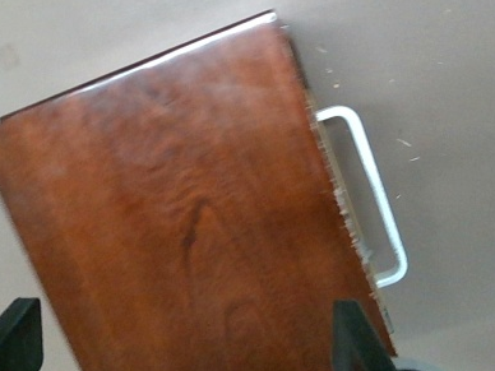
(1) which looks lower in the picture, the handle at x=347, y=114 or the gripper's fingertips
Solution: The gripper's fingertips
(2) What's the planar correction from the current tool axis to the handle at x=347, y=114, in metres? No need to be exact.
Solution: Right: 0.16 m; up: 0.04 m
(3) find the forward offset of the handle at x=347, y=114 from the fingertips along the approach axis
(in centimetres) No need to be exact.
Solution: Approximately 40 cm
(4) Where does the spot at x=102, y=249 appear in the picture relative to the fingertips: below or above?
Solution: Above
